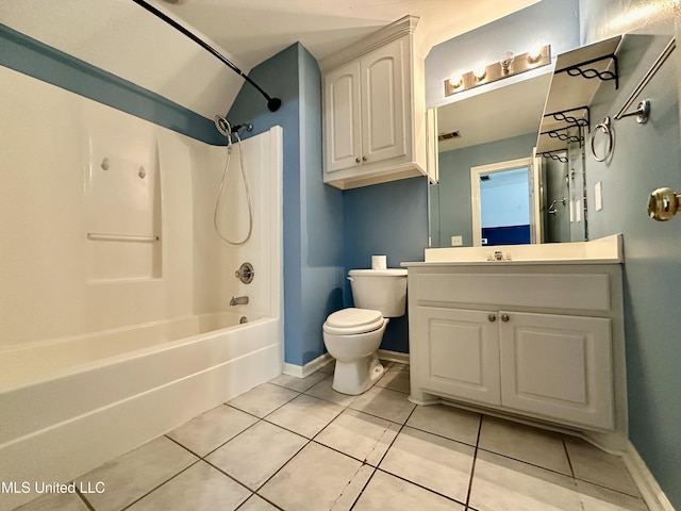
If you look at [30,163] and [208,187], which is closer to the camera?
[30,163]

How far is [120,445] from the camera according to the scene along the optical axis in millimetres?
1062

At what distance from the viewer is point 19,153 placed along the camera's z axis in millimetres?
1345

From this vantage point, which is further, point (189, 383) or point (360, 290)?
point (360, 290)

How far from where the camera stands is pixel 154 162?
74.6 inches

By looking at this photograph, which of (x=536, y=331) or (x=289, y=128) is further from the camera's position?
(x=289, y=128)

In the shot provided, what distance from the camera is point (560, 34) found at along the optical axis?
1554 millimetres

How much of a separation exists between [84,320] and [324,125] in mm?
2024

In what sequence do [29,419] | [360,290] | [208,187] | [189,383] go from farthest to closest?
1. [208,187]
2. [360,290]
3. [189,383]
4. [29,419]

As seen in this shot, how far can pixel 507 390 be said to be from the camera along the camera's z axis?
1169mm

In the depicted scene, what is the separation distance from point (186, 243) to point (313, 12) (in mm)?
1811

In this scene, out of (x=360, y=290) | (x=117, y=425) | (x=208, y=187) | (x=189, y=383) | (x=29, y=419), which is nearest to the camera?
(x=29, y=419)

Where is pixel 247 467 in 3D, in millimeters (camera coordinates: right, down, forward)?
(-352, 803, 988)

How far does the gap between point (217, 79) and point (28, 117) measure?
117cm

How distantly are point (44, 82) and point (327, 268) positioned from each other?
1945 mm

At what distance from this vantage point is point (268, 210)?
1899 mm

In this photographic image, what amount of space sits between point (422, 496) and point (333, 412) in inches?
22.8

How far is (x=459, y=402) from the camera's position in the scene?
1.36m

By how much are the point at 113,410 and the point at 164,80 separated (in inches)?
82.4

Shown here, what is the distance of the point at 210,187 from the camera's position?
7.22 ft

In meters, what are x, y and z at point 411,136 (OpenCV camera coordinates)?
(0.46, -0.77, 1.70)

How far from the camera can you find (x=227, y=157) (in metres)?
2.14

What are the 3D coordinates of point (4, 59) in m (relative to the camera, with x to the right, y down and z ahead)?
(-1.73, -1.01, 1.34)
